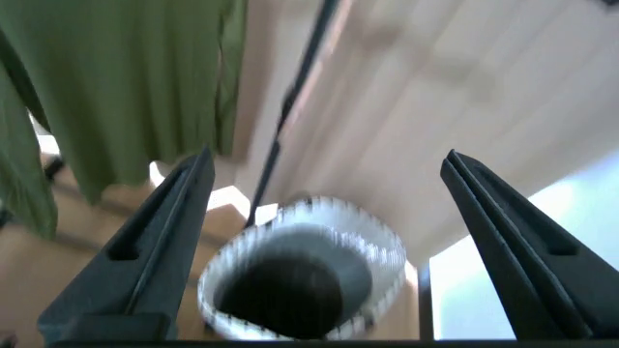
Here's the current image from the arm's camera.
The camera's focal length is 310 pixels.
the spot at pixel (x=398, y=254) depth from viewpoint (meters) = 0.839
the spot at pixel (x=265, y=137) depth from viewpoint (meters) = 1.003
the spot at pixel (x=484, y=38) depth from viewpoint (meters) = 0.680
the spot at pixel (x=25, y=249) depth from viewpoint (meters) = 0.906
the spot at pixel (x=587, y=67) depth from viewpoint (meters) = 0.664
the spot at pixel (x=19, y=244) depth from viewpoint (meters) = 0.908
